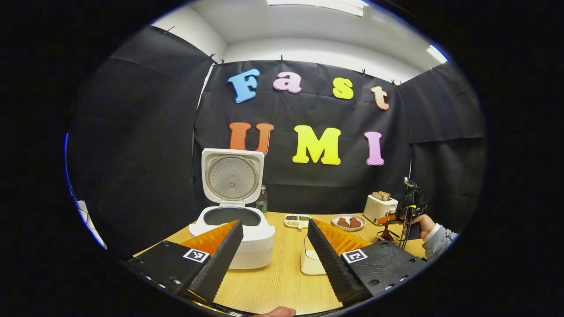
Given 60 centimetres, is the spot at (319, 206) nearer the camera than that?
Nope.
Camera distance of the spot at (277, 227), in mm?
Approximately 605 millimetres.
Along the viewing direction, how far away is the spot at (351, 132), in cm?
Approximately 90.4 centimetres.
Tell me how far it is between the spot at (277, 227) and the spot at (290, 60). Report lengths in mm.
Approximately 1408 millimetres.
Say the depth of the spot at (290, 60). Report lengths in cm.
Approximately 93.3 centimetres.
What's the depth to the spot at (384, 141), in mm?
Approximately 857 millimetres.
